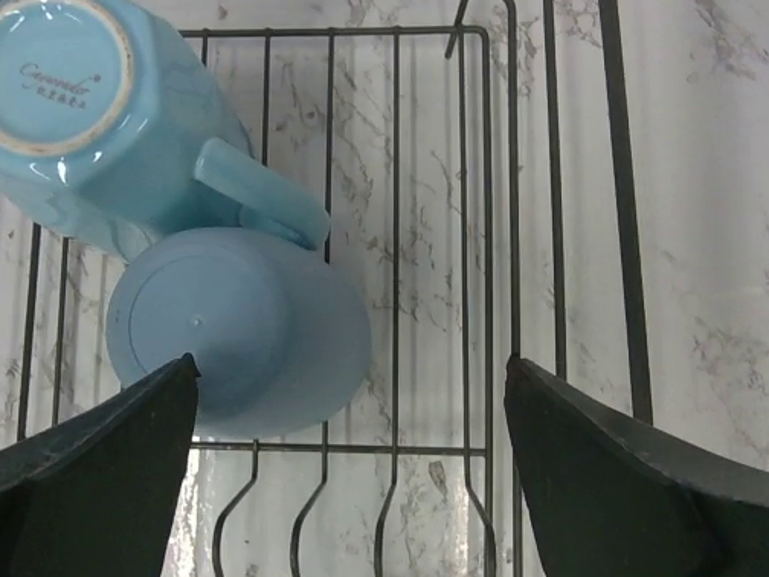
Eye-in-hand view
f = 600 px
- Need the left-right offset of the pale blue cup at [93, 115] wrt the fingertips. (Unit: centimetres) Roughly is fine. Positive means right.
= -7
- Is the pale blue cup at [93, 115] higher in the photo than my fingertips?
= yes
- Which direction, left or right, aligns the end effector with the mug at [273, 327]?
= left
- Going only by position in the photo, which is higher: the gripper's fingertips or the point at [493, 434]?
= the gripper's fingertips
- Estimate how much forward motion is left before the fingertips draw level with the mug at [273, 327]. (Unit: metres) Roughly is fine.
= 0.01
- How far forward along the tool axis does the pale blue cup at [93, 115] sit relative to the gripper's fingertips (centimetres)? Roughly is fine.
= 6
